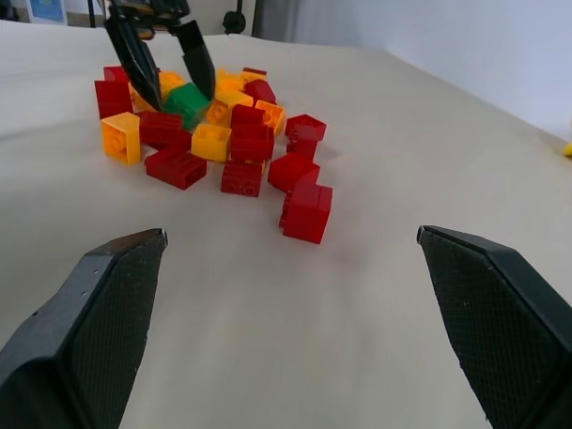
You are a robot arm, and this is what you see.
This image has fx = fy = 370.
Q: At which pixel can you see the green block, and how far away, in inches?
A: (186, 100), 13 in
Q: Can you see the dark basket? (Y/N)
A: N
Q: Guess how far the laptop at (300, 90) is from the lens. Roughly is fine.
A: not in view
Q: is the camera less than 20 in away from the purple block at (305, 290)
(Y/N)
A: no purple block in view
